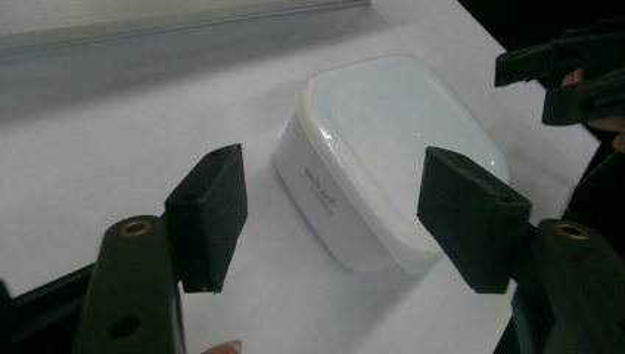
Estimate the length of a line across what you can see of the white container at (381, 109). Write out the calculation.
Real span: about 12.9 cm
Edges: (311, 224), (457, 97)
Span in the image = sqrt((457 - 311)^2 + (224 - 97)^2) = 194 px
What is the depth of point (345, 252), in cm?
18.4
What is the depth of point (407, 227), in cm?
14.8
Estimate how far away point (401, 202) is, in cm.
15.5
